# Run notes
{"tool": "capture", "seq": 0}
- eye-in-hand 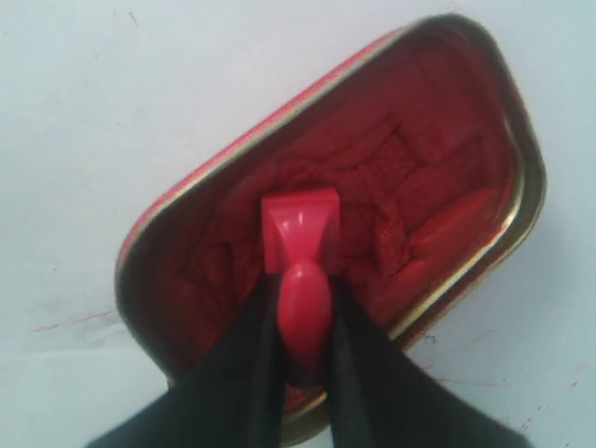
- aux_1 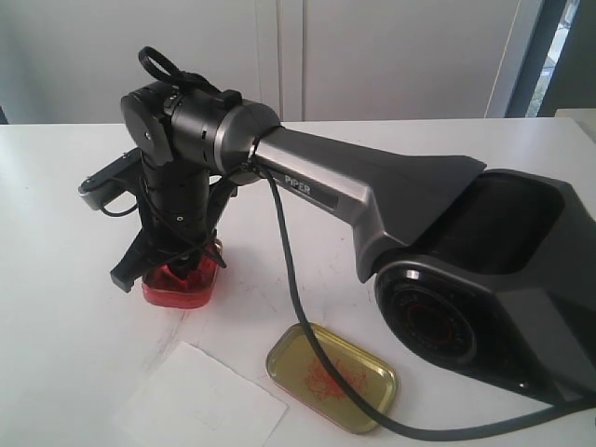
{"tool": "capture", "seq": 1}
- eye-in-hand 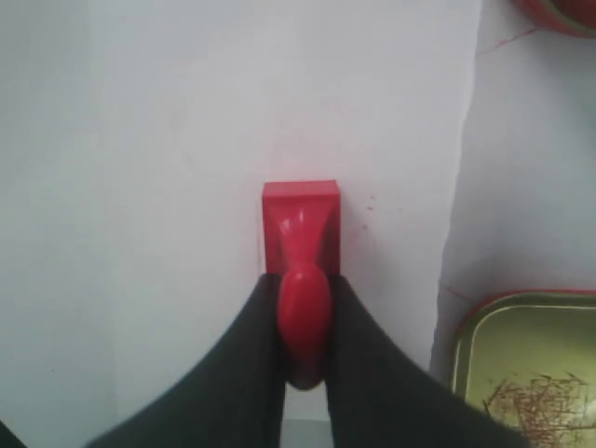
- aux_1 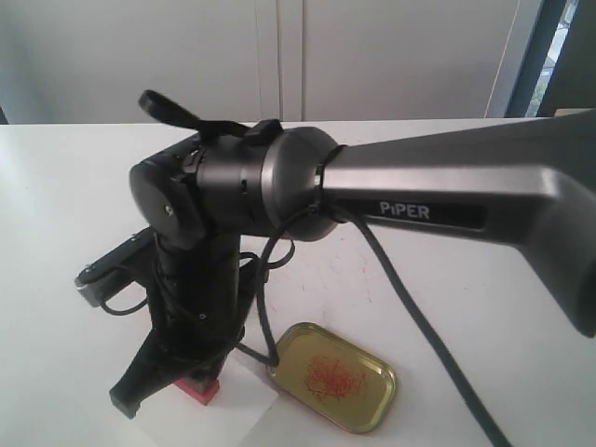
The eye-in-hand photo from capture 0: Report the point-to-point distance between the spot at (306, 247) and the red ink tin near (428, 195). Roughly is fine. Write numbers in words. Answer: five centimetres
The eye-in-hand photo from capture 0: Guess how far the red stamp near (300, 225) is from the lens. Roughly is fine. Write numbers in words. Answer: ten centimetres
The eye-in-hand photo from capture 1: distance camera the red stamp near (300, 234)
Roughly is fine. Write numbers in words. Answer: eleven centimetres
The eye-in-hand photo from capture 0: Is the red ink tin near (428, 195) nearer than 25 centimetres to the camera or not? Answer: yes
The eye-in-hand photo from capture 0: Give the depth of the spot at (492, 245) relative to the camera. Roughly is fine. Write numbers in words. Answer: fourteen centimetres
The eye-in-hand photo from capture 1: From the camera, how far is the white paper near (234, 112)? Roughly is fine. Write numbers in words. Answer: seventeen centimetres
